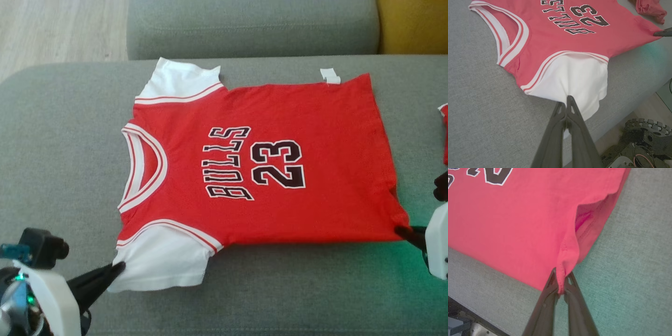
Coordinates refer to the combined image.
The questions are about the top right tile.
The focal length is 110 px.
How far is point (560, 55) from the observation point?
0.507 ft

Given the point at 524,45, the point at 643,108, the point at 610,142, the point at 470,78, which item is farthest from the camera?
the point at 643,108

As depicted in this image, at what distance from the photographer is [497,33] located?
0.706 feet

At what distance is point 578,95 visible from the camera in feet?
0.38

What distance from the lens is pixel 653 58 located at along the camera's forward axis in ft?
1.09

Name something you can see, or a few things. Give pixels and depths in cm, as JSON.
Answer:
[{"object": "garment", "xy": [556, 42], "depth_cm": 22.0}]

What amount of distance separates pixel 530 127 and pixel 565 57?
115 mm

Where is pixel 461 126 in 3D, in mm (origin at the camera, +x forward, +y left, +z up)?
(148, 129, -56)

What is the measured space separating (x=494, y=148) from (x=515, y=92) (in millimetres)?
82

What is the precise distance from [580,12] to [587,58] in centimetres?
20.7

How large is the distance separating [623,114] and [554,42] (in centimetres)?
21.3

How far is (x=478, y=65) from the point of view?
18.4 cm

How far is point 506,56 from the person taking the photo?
0.629ft

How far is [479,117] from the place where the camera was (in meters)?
0.16

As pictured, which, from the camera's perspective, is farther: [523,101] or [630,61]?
[630,61]

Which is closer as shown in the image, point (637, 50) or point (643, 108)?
point (637, 50)

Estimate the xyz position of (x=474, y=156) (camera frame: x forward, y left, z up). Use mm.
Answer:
(141, 109, -92)

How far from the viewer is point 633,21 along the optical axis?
0.34 meters
